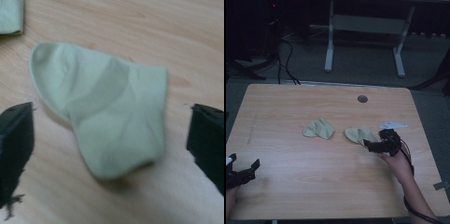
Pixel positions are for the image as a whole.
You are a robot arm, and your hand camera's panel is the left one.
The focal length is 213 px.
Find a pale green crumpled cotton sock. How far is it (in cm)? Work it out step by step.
Pixel: (107, 118)
Edges: (50, 110), (164, 113)
Span in the image = sqrt((164 - 50)^2 + (113 - 110)^2) = 114 px
Real span ≈ 8.9 cm
Depth = focal length * real span / span in the image = 213 * 8.9 / 114 = 16.6 cm
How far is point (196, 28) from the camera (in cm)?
21.1
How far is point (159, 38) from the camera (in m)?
0.207
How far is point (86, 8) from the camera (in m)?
0.235
